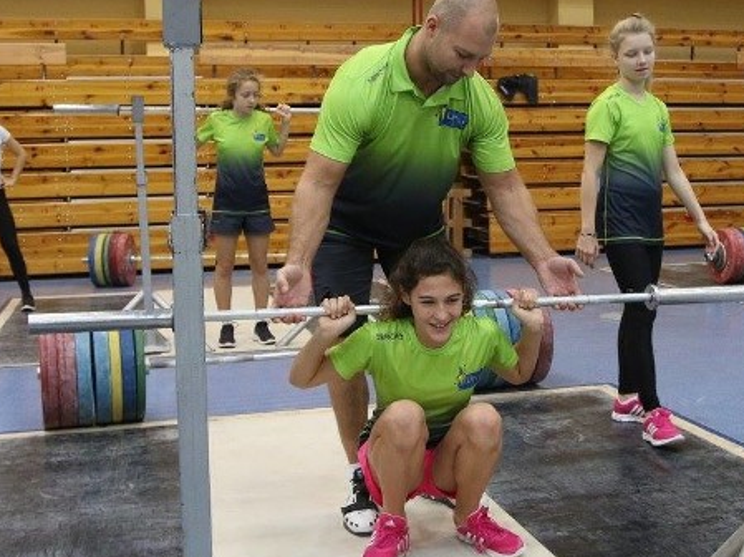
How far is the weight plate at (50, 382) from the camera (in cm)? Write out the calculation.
Edge pixels: (52, 333), (52, 430)
True size ≈ 37.0 cm
Size in the image = 430 - 333 = 97 px
Focal length ≈ 1060 px
Depth = focal length × true size / size in the image = 1060 × 37.0 / 97 = 404.3 cm
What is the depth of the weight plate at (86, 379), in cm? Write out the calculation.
Edge pixels: (83, 332), (87, 426)
True size ≈ 36.4 cm
Size in the image = √((87 - 83)² + (426 - 332)²) = 94 px
Depth = focal length × true size / size in the image = 1060 × 36.4 / 94 = 410.5 cm
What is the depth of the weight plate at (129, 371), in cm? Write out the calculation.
Edge pixels: (126, 330), (132, 422)
True size ≈ 35.9 cm
Size in the image = √((132 - 126)² + (422 - 330)²) = 92 px
Depth = focal length × true size / size in the image = 1060 × 35.9 / 92 = 413.6 cm
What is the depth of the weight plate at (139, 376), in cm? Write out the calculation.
Edge pixels: (140, 330), (141, 420)
True size ≈ 35.4 cm
Size in the image = √((141 - 140)² + (420 - 330)²) = 90 px
Depth = focal length × true size / size in the image = 1060 × 35.4 / 90 = 416.9 cm
